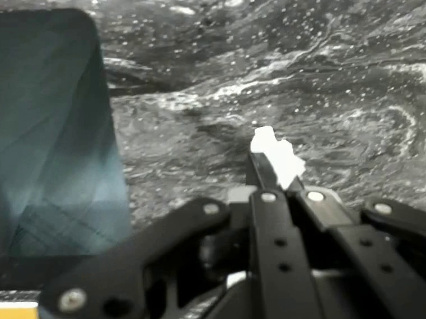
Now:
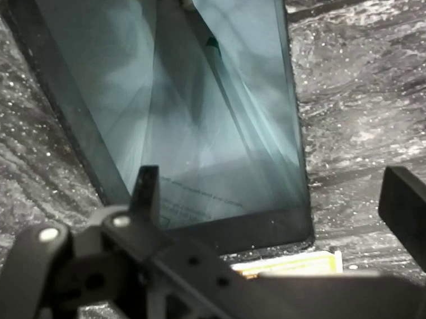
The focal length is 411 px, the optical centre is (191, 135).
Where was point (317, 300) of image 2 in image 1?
on the gripper
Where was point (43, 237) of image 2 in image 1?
on the gripper
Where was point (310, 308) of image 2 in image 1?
on the gripper
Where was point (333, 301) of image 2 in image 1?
on the gripper
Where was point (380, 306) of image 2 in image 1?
on the gripper
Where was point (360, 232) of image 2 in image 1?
hidden
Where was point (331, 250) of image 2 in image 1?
hidden
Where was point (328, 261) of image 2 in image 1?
hidden
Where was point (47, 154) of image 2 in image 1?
out of view
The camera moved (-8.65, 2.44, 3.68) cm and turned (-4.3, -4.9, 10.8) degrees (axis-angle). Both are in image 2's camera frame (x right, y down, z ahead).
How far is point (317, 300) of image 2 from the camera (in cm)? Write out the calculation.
Match in image 1: it moves with the camera, so can't triangulate
Estimated depth: about 8.8 cm
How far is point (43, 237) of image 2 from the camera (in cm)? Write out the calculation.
Match in image 1: it moves with the camera, so can't triangulate
Estimated depth: about 10.4 cm
